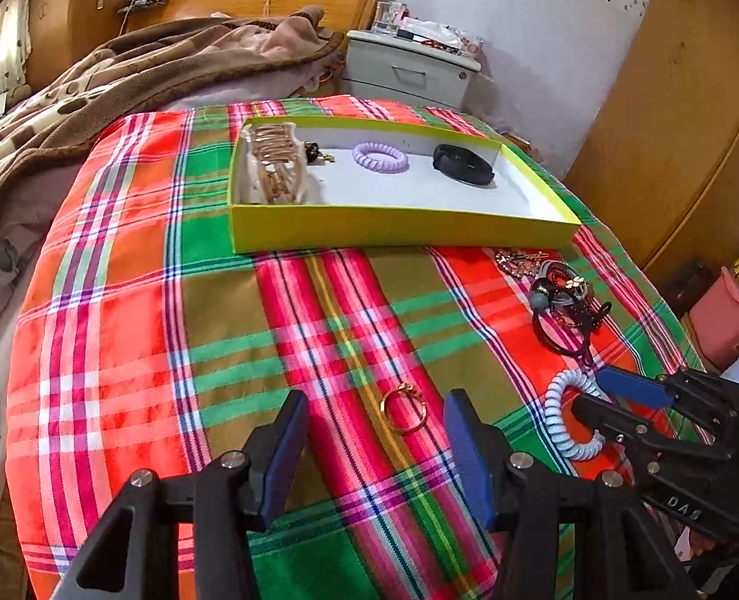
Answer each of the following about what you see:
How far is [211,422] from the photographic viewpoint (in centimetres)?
11.7

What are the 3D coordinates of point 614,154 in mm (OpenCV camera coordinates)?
(901, -554, 855)

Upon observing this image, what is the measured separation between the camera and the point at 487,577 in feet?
0.306

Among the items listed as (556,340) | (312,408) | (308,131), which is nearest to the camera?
(312,408)

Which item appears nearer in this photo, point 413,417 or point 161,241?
point 413,417

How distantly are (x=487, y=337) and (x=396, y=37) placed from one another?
1.021 metres

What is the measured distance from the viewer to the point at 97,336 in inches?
4.85

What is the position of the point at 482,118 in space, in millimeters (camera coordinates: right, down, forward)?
(419, -689, 1029)

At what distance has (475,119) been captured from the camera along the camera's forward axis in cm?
47.8

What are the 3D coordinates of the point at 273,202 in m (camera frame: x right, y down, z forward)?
(-0.054, -0.055, 0.171)

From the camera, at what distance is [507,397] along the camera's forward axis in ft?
0.506

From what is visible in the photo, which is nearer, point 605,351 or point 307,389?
point 307,389

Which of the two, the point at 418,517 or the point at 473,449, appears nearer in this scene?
the point at 473,449

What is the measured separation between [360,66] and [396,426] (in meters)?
1.007

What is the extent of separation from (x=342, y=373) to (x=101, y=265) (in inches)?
6.49

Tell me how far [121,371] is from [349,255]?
0.143 meters

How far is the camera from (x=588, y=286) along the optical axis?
233 millimetres

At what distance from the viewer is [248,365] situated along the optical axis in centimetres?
13.8

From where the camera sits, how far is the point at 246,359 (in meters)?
0.139

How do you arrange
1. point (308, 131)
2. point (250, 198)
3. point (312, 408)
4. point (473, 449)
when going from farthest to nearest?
point (308, 131) > point (250, 198) > point (312, 408) > point (473, 449)

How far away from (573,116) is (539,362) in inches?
57.90

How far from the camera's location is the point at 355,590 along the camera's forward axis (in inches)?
3.32

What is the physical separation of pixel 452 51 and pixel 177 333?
1.077 metres
